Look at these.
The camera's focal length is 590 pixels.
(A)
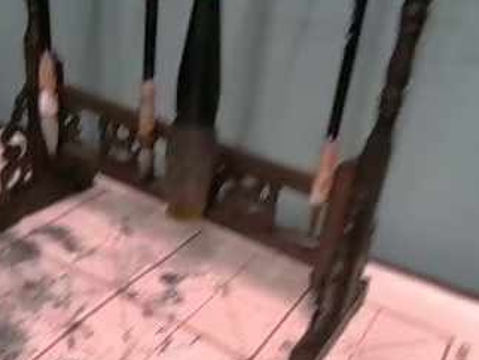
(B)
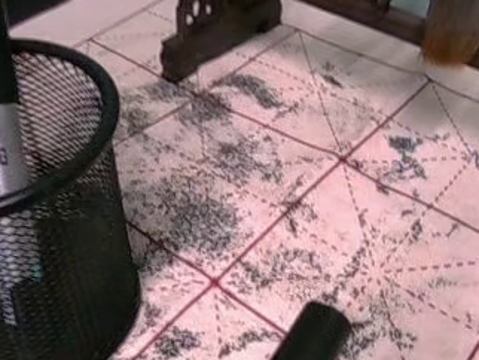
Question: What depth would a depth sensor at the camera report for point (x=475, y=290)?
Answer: Depth: 9.8 inches.

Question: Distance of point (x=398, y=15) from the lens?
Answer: I'd estimate 11.9 inches.

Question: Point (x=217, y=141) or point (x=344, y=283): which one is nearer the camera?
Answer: Point (x=344, y=283) is nearer.

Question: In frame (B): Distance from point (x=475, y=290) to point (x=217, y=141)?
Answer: Close to 5.9 inches.

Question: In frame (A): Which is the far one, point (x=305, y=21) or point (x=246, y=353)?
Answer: It's point (x=305, y=21).

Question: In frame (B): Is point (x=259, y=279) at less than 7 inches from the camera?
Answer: No

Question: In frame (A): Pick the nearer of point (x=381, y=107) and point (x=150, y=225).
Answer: That would be point (x=381, y=107).

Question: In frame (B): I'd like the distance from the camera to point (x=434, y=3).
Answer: It's about 10.1 inches away.

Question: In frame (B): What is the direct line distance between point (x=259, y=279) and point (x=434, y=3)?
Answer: 5.5 inches

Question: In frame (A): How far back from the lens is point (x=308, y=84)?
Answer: The depth is 17.7 inches.

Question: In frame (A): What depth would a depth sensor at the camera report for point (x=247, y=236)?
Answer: The depth is 14.7 inches.

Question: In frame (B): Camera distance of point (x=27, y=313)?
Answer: Roughly 7.2 inches.

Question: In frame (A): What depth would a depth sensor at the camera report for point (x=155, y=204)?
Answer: I'd estimate 19.8 inches.

